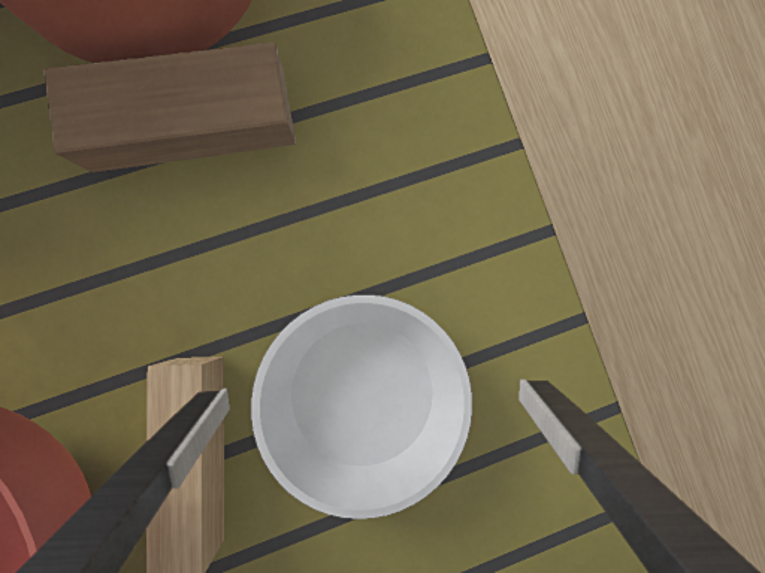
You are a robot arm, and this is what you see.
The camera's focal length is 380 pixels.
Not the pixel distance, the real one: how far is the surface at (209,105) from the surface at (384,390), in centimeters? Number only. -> 12.8
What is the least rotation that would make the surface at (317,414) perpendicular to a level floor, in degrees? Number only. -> 90
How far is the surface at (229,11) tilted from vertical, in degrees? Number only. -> 3
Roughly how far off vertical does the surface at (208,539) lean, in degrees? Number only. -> 1
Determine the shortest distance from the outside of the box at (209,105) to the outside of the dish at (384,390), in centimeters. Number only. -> 6.9
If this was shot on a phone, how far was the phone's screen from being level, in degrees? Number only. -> 5
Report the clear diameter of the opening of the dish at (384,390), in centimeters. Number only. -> 7.4
